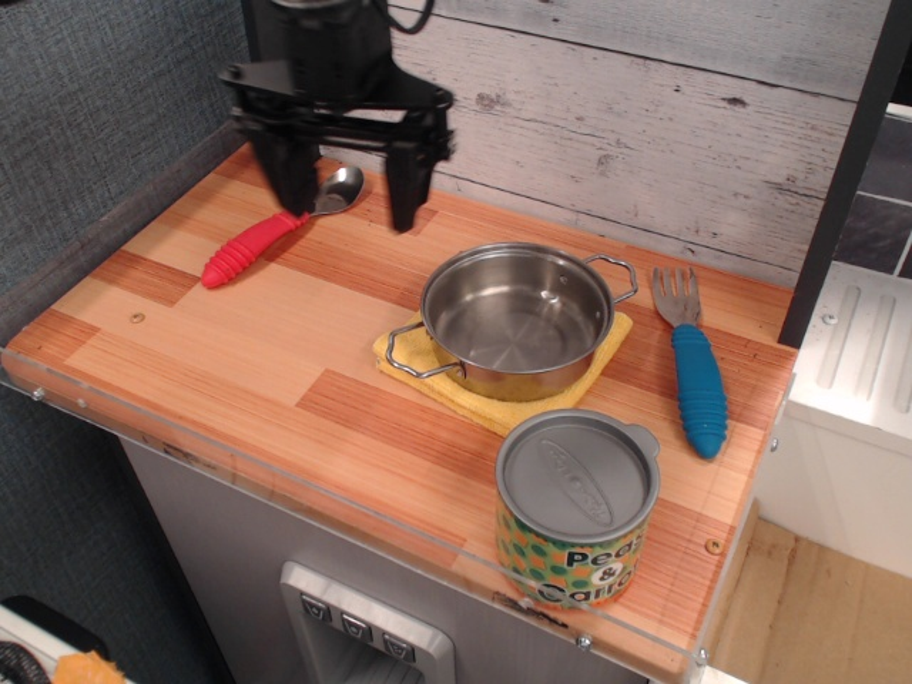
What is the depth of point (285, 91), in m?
0.36
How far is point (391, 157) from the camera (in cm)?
36.1
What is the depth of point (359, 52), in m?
0.34
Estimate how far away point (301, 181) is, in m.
0.40
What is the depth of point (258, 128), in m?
0.37
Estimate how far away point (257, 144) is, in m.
0.38
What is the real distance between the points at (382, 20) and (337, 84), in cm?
3.8
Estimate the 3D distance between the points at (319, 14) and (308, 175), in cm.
9.7
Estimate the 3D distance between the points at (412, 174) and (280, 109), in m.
0.07
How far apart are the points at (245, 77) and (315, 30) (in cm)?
5.2
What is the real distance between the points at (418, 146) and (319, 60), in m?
0.05
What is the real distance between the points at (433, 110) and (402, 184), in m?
0.04
